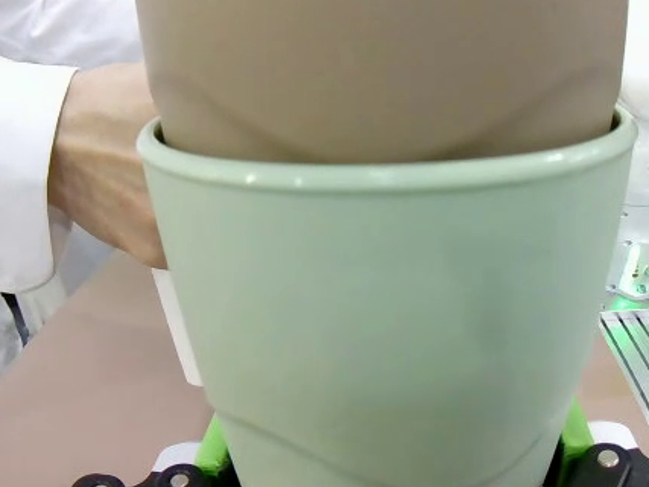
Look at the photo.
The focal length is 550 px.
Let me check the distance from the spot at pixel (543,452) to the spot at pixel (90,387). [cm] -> 47.4 cm
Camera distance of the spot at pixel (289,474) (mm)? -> 83 mm
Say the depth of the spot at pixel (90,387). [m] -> 0.473 m
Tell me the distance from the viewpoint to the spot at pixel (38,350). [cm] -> 52.9 cm
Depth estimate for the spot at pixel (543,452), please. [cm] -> 8.7 cm
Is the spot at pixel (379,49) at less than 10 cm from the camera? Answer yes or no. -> yes
